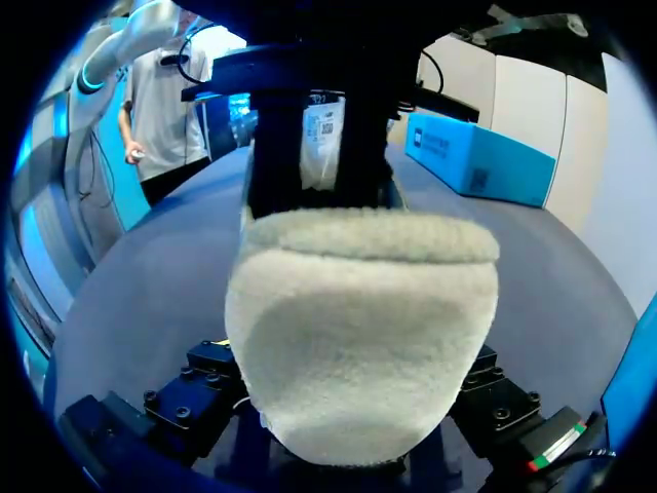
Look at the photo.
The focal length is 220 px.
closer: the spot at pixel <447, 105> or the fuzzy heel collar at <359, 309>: The fuzzy heel collar at <359, 309>.
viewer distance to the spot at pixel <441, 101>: 7.0 cm.
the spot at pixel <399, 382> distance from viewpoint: 4.6 cm.
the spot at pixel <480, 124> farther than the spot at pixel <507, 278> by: 137.4 cm.
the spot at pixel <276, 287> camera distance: 4.2 cm.
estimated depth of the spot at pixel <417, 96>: 7.2 cm.
